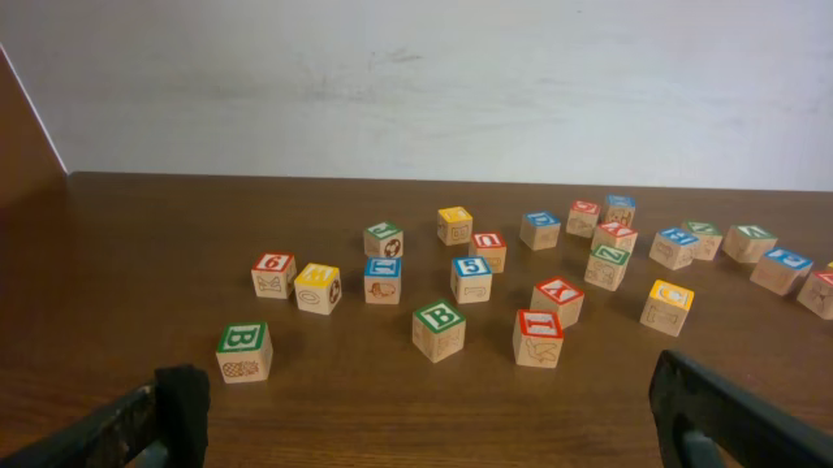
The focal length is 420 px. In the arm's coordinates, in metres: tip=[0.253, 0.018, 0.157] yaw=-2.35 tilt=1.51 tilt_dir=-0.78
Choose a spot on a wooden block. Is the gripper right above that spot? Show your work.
Wooden block: pixel (244, 349)
Spot straight below the gripper: below the image
Offset right in the image ≈ -0.116 m
Offset up in the image ≈ 0.147 m
Image right, in the arm's axes = (cos(yaw), sin(yaw)) = (cos(-2.35), sin(-2.35)) = (-0.703, -0.711)
Image up, in the arm's axes = (-sin(yaw), cos(yaw)) = (0.711, -0.703)
Move = offset right × image right + offset up × image up = -0.116 × (-0.703, -0.711) + 0.147 × (0.711, -0.703) = (0.186, -0.021) m
Target = tip + move = (0.253, 0.018) + (0.186, -0.021) = (0.439, -0.003) m
Length of the move = √(0.186² + (-0.021)²) = 0.187 m
Lined up (within 0.02 m)? 0.187 ≥ 0.02, so no
